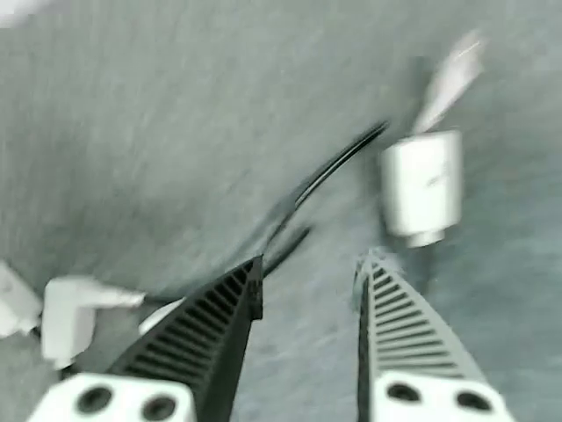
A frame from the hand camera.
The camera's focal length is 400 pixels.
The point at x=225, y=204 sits 248 mm from the camera.
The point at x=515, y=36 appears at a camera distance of 213 mm.
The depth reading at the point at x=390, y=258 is 230 mm.
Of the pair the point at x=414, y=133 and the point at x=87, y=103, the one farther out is the point at x=87, y=103.
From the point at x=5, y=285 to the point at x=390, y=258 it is 239 mm.
